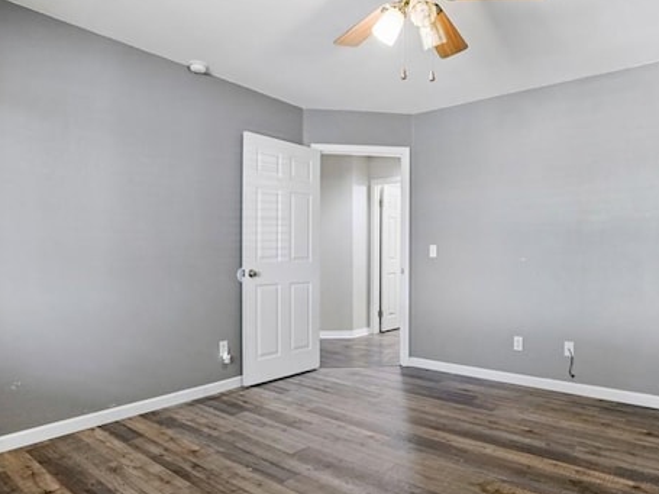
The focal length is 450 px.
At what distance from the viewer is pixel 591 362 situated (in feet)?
10.6

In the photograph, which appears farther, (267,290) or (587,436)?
(267,290)

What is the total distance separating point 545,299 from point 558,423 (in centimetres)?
109

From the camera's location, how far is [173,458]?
2.43 meters

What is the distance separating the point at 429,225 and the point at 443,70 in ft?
4.86

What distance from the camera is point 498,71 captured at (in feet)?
10.7

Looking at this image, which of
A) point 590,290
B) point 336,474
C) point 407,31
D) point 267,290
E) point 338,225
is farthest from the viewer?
point 338,225

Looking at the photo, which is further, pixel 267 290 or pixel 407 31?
pixel 267 290

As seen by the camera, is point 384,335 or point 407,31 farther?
point 384,335

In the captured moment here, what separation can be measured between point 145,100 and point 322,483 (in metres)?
2.69

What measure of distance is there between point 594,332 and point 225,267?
292cm

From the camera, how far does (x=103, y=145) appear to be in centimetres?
301

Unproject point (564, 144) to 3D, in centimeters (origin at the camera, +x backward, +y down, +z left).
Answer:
(-343, -82, -188)

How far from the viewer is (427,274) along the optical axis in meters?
4.25

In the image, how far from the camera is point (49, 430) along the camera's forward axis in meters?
2.74

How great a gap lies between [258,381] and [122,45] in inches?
104

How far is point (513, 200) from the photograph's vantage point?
371cm

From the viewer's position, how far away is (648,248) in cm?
299

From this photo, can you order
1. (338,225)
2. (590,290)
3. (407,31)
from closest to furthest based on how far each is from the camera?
1. (407,31)
2. (590,290)
3. (338,225)

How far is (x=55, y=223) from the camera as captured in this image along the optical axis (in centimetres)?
280

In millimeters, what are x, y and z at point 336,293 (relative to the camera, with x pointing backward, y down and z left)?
(-5846, 608, -111)

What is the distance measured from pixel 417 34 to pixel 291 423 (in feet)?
8.43

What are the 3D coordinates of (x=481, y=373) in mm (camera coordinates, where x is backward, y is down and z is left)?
(-3828, 1115, -1350)
